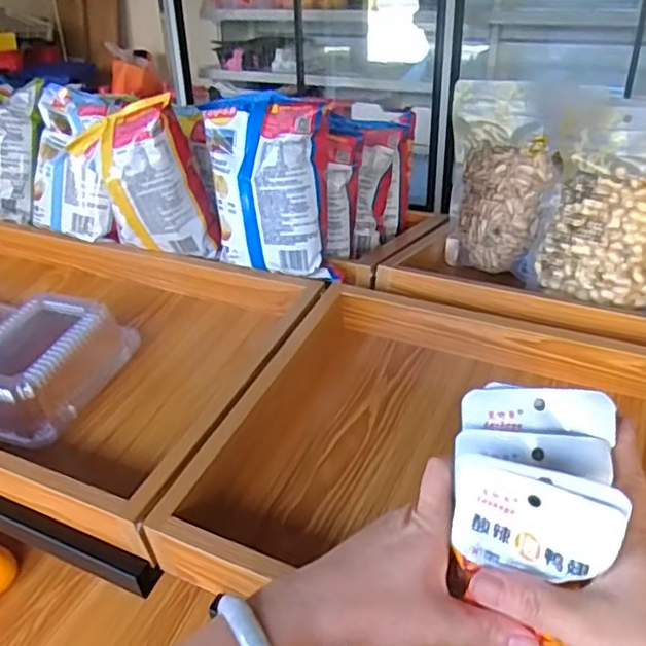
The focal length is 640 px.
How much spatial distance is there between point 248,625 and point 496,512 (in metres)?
0.152

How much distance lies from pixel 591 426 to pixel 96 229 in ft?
2.122

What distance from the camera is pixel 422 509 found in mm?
391

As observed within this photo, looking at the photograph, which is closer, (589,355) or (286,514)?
(286,514)

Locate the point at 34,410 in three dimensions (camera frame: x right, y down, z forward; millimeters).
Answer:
(-278, 85, 616)

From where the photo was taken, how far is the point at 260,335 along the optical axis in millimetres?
708

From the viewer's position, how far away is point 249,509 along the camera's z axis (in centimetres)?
52.4

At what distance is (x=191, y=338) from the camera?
0.724m

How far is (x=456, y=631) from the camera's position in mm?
358

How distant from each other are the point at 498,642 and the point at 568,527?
8.0cm

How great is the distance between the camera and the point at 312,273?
69.7 centimetres

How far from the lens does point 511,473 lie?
350 millimetres

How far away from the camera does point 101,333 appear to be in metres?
0.681

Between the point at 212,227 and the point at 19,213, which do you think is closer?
the point at 212,227

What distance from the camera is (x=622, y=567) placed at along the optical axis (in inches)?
12.97

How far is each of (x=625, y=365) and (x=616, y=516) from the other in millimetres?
285

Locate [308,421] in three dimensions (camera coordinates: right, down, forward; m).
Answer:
(-0.014, 0.092, 0.597)

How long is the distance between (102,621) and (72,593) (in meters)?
0.064

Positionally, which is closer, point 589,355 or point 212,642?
point 212,642

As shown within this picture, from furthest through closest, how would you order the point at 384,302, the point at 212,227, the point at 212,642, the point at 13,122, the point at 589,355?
the point at 13,122, the point at 212,227, the point at 384,302, the point at 589,355, the point at 212,642

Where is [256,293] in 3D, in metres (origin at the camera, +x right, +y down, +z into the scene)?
(-0.078, -0.034, 0.749)

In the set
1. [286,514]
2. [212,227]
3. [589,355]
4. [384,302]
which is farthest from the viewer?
[212,227]

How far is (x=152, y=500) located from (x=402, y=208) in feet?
1.975
